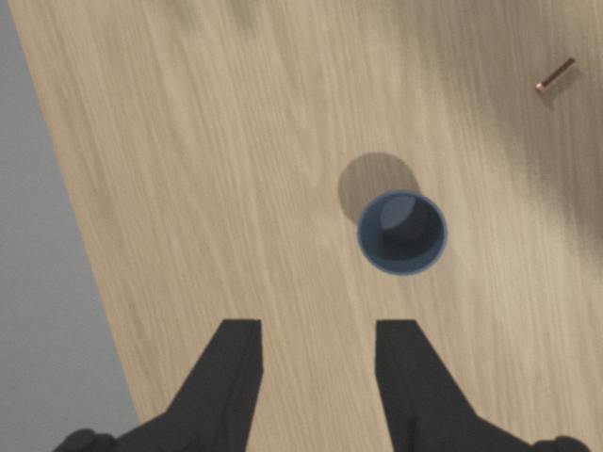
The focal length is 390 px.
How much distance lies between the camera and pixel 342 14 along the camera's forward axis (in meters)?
0.413

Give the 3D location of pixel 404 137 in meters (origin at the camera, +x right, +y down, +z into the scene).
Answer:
(0.111, -0.095, 0.421)

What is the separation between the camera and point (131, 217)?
0.543 m

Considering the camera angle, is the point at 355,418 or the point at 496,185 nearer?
the point at 496,185

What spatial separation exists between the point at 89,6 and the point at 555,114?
21.75 inches

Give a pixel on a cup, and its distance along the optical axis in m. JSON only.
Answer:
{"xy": [402, 233], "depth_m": 0.437}

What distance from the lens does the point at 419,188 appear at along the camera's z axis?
427 millimetres

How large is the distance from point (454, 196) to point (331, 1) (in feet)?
0.802

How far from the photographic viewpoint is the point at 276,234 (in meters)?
0.486

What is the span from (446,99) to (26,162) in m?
1.530

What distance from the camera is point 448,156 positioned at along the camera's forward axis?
1.352 ft

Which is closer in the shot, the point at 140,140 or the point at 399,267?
the point at 399,267

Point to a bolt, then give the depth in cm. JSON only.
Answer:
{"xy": [554, 75], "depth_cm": 36.4}

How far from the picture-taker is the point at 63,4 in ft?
1.658

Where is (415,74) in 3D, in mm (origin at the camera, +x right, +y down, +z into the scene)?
(118, -156, 405)

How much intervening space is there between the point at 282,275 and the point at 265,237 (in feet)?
0.172

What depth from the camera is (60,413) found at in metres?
1.637

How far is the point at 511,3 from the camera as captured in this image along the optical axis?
14.55 inches
